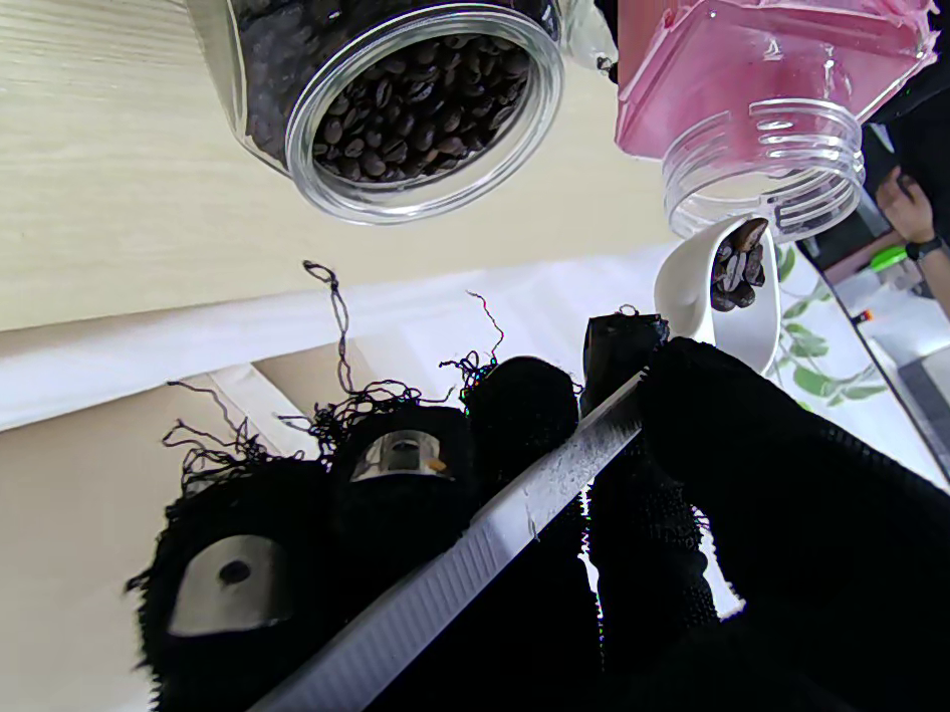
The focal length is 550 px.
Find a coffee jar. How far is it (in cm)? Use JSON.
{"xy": [392, 96], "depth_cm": 18.4}
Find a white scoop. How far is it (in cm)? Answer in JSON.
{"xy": [735, 334], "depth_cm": 14.2}
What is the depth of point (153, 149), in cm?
30.5
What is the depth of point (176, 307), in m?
0.45
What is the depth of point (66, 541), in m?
0.34
